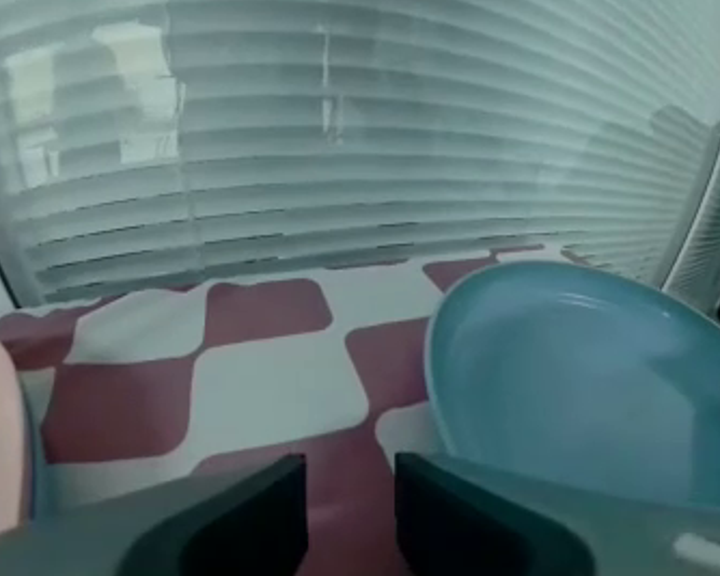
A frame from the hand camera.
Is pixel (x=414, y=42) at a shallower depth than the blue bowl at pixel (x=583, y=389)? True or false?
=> false
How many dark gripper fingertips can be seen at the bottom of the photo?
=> There are two dark gripper fingertips.
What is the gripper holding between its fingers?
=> Nothing
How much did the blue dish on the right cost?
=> Can't tell from the photo
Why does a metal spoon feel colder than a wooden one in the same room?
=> Metal conducts heat away from your hand faster than wood does.
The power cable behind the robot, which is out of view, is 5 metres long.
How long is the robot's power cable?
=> 5 metres
